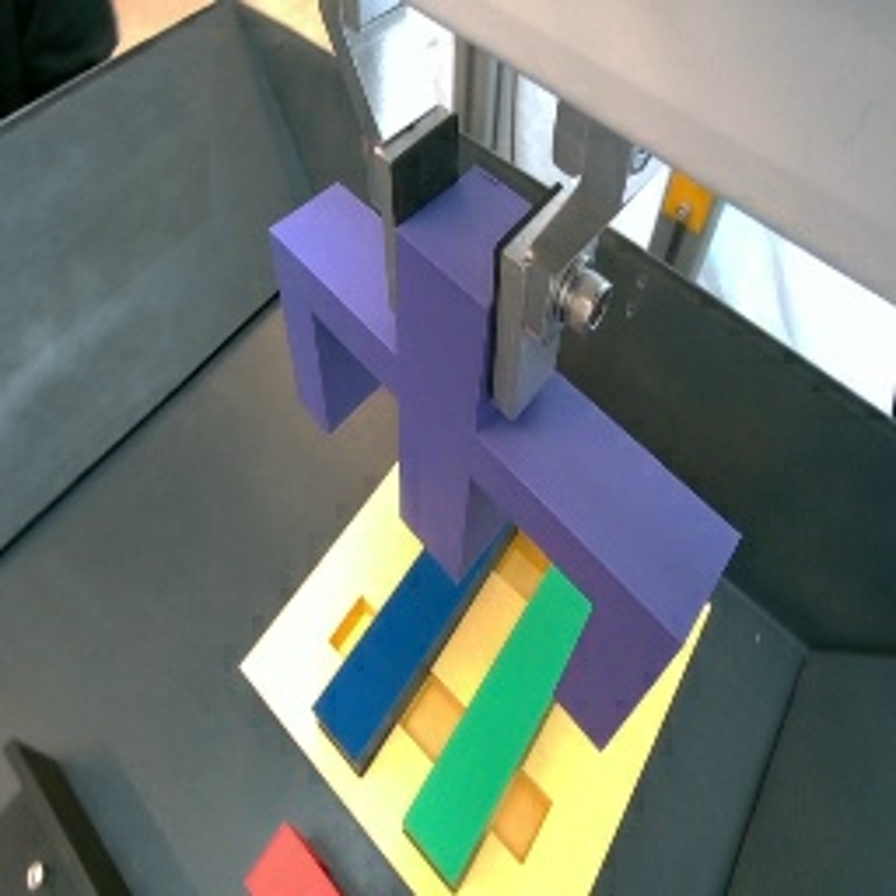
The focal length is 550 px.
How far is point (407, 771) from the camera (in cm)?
33.0
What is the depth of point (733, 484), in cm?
41.2
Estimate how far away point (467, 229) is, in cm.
13.2
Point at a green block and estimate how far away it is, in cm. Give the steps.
Location: (460, 799)
Endpoints: (471, 710), (529, 741)
Span in pixels = √((529 - 471)² + (741 - 710)²) = 66 px
Actual span ≈ 3.6 cm
Depth = focal length × actual span / span in pixels = 550 × 3.6 / 66 = 30.0 cm
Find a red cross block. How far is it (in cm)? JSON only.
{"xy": [288, 866], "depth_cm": 29.7}
